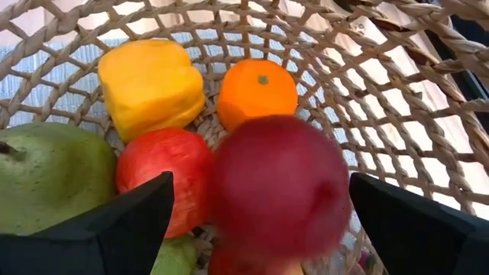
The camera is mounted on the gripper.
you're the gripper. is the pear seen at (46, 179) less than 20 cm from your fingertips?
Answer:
Yes
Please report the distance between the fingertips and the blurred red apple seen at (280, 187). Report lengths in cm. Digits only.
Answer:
0.6
